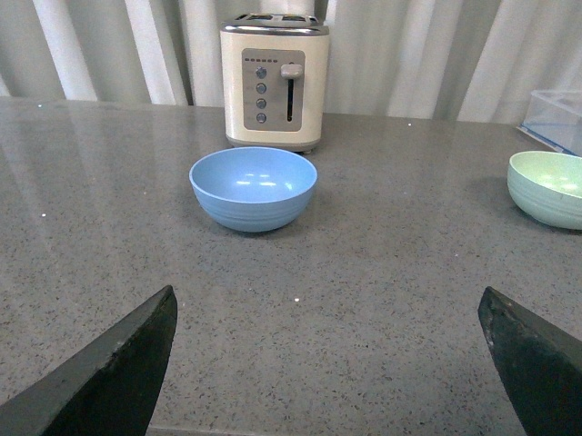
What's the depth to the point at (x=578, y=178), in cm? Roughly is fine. 46 cm
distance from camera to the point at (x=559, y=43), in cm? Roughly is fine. 70 cm
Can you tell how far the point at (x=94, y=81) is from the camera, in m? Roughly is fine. 0.78 m
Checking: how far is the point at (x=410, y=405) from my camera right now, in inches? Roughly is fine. 9 in
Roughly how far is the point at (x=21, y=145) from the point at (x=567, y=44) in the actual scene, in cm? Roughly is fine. 100 cm
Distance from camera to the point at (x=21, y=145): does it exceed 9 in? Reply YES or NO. YES
